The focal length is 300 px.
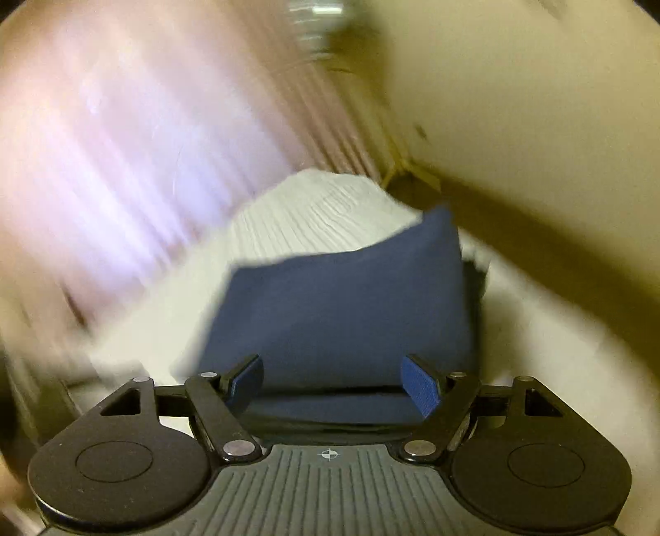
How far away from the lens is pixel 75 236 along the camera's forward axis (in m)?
1.423

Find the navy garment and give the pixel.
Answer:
(342, 313)

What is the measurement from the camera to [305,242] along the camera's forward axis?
34.37 inches

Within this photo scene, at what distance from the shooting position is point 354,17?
3.484ft

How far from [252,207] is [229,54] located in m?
0.880

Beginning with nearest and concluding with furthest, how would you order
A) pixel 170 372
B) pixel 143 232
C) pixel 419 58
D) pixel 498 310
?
pixel 498 310 → pixel 170 372 → pixel 419 58 → pixel 143 232

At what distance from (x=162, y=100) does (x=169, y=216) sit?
67.7cm

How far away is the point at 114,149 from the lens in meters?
1.313

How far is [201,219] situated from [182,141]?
0.480m

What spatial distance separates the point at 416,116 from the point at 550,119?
861mm

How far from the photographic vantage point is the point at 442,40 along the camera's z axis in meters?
0.947

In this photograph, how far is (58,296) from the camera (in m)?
1.434

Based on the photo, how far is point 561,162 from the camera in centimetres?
84.9

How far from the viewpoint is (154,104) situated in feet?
4.188

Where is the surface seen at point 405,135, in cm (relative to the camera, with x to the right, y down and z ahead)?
(48.5, -90.3, 174.5)

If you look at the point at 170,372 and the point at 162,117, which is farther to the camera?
the point at 162,117

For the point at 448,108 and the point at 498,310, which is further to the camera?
the point at 448,108

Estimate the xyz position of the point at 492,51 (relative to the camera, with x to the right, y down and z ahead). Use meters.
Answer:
(0.608, -0.846, 0.790)
